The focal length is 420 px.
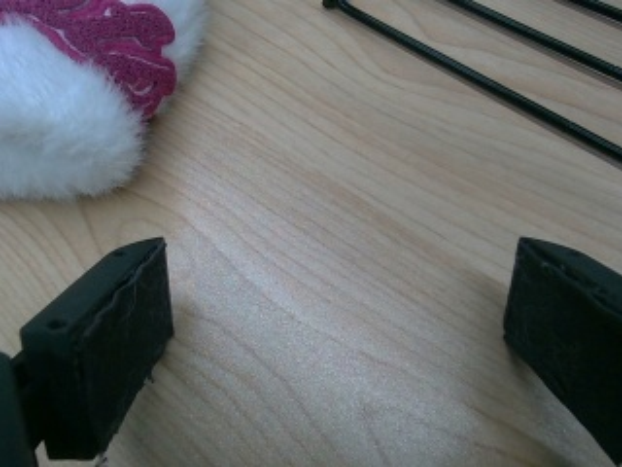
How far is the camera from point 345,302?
10.5 centimetres

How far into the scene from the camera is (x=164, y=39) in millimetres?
122

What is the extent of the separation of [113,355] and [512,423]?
82mm

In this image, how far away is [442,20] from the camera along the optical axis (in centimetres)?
15.6

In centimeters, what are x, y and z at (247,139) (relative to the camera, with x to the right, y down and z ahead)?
(-1.9, -2.9, 12.9)

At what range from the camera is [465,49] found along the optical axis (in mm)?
149

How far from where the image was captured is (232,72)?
143 millimetres

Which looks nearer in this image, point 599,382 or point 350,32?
point 599,382

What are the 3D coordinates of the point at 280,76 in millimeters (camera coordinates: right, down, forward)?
(-10, -53, 142)

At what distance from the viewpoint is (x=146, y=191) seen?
0.393ft

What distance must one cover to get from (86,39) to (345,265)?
0.290ft

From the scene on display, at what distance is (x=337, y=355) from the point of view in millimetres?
99

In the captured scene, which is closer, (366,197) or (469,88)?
(366,197)

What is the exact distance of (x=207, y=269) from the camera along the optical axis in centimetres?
10.9

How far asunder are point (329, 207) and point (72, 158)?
6.8 cm

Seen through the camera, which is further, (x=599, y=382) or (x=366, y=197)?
(x=366, y=197)

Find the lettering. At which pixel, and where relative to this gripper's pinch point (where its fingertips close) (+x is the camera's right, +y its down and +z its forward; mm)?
(109, 34), offset (-60, -59, -2)

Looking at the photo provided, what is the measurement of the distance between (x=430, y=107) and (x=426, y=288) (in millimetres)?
62
